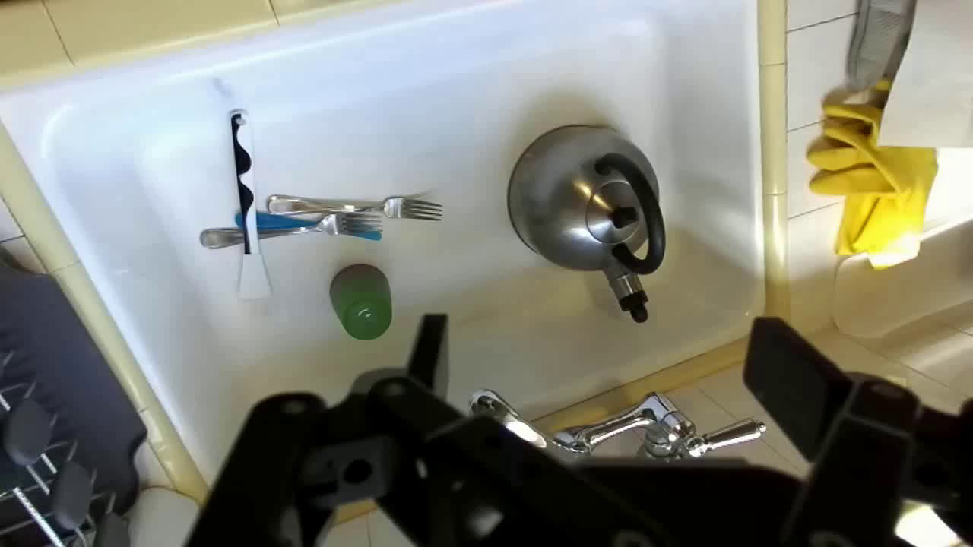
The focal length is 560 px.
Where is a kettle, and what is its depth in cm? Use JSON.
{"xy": [582, 194], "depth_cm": 68.2}
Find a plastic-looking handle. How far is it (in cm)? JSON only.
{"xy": [616, 162], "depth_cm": 60.7}
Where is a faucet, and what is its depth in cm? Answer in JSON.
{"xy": [673, 441], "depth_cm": 54.9}
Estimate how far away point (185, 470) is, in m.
0.58
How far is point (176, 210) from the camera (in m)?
0.65
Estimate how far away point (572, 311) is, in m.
0.83
